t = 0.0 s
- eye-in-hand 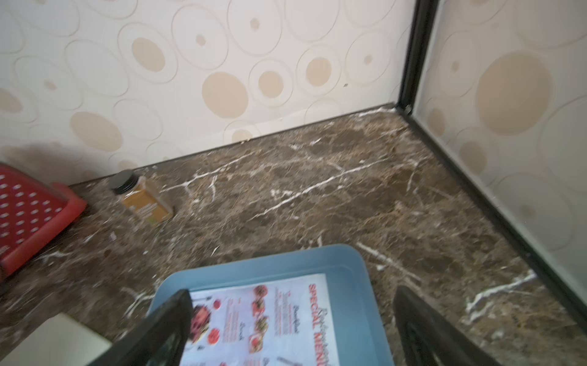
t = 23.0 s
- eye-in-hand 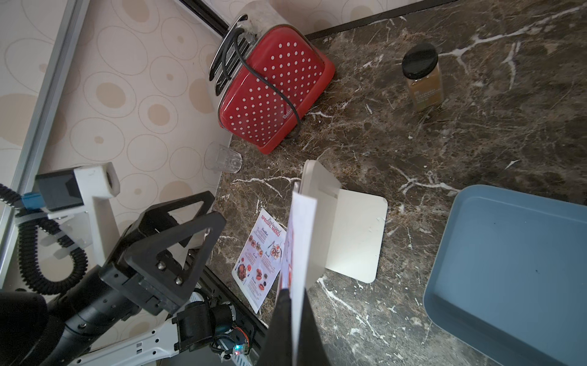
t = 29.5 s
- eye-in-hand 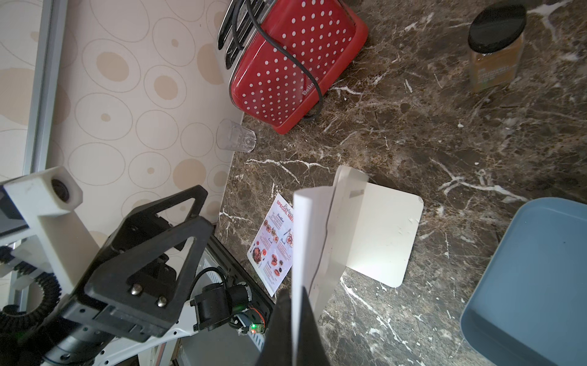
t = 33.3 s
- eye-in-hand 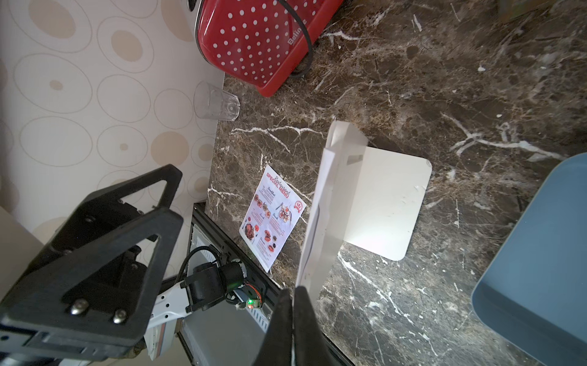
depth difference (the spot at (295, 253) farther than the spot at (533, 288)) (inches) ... 9
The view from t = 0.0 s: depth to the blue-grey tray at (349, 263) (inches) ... 11
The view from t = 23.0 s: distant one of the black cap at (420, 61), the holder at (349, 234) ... holder
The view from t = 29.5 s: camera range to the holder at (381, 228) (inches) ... 14
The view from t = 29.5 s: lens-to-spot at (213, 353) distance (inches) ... 26
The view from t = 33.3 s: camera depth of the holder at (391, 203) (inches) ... 12
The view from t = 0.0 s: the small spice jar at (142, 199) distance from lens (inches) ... 14
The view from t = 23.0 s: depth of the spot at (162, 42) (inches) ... 23
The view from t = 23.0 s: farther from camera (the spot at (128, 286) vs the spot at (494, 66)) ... spot at (494, 66)
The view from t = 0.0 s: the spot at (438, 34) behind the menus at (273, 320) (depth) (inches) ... 5
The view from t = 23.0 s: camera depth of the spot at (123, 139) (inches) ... 22
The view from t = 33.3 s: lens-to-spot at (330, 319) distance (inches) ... 15
